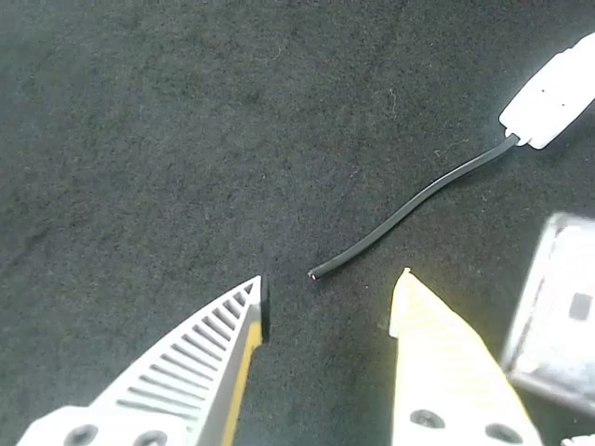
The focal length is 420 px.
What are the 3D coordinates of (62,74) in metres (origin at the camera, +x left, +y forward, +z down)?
(0.123, 0.232, -0.078)

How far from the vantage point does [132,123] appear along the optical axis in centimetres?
22.2

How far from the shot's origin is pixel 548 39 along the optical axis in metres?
0.246

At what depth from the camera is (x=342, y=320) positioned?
187mm

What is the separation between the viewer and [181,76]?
0.233 metres

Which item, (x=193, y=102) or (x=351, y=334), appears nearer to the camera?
(x=351, y=334)

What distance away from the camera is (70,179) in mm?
210

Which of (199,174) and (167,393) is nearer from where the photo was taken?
(167,393)

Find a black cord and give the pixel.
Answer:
[408,205]

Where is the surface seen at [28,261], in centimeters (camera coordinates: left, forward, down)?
(11.9, 19.5, 2.0)

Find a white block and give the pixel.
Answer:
(553,87)

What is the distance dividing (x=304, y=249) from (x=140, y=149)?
99 mm

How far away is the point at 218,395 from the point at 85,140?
178 millimetres

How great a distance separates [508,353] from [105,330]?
173 mm

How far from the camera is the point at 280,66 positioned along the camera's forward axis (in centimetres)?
23.6

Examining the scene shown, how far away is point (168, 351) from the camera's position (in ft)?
0.301

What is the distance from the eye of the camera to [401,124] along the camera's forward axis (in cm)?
22.4

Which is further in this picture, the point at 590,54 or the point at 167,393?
the point at 590,54
